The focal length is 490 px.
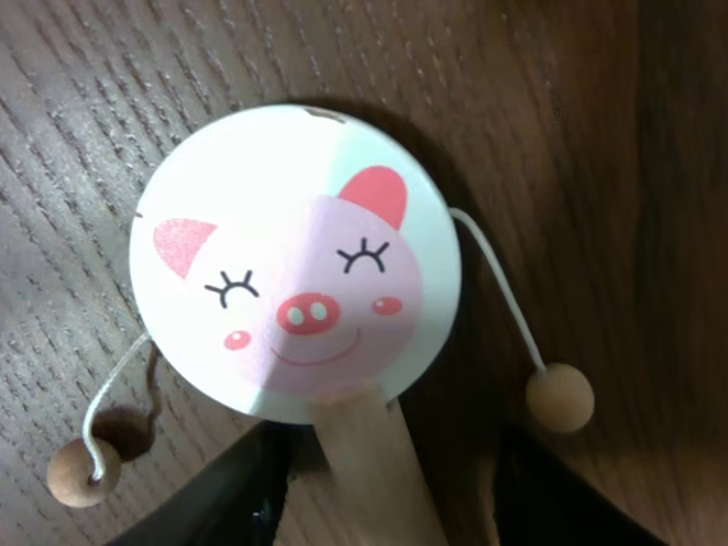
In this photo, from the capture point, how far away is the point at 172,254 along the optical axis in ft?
0.256

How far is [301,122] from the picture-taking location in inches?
2.86

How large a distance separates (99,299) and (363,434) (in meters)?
0.052

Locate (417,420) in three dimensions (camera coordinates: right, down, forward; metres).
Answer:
(0.011, 0.029, 0.097)

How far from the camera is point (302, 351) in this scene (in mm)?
82

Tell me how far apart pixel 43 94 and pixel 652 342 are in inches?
4.49

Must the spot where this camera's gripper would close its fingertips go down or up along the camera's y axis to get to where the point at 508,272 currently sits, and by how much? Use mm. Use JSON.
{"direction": "up", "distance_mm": 34}

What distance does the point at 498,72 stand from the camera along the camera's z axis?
0.251 ft

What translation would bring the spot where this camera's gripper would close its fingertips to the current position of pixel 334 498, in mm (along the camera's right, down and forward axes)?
(-9, 13, 8)

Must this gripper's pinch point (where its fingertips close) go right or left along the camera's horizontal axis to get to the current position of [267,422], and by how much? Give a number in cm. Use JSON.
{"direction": "left", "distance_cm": 2.0}

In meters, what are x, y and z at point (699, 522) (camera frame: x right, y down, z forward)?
(0.077, 0.057, 0.109)

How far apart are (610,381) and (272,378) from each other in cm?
6.6

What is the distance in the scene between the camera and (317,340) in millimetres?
81

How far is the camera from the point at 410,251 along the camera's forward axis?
7.7 cm

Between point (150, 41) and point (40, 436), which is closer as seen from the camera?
point (150, 41)

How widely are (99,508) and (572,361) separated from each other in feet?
0.333

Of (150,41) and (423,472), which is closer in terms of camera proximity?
(150,41)

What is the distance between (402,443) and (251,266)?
0.043 metres

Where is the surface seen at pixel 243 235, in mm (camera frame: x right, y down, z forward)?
(-19, -6, 77)

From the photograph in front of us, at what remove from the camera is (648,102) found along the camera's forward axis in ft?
0.256

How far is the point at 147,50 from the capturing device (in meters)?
0.075

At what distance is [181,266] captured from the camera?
78 millimetres

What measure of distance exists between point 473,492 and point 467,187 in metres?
0.065

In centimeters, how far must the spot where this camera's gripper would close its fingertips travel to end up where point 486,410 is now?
2.3
